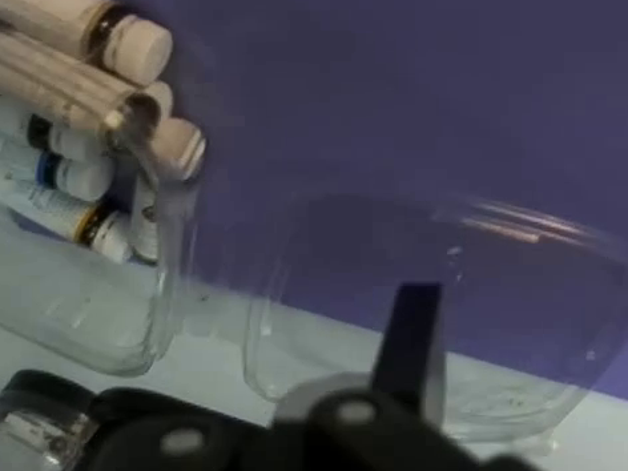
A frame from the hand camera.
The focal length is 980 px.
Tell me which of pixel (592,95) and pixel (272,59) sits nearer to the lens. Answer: pixel (592,95)
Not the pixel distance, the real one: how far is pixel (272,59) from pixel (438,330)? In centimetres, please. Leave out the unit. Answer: 23.2
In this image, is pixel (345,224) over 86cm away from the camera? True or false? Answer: false
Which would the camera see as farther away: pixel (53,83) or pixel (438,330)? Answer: pixel (53,83)
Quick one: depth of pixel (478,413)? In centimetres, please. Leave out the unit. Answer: 47.6
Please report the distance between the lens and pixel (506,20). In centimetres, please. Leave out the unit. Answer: 29.9
